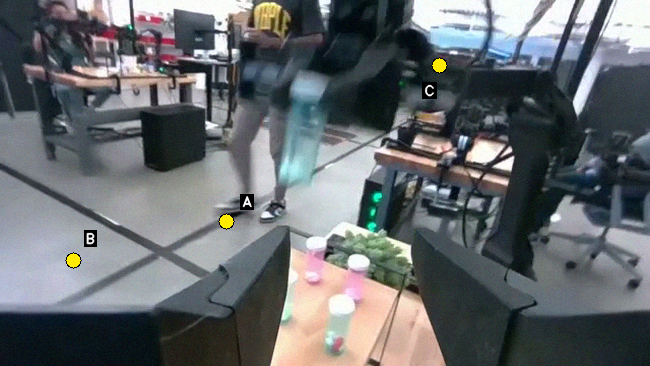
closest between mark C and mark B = mark C
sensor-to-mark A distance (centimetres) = 247
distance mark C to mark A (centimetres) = 238
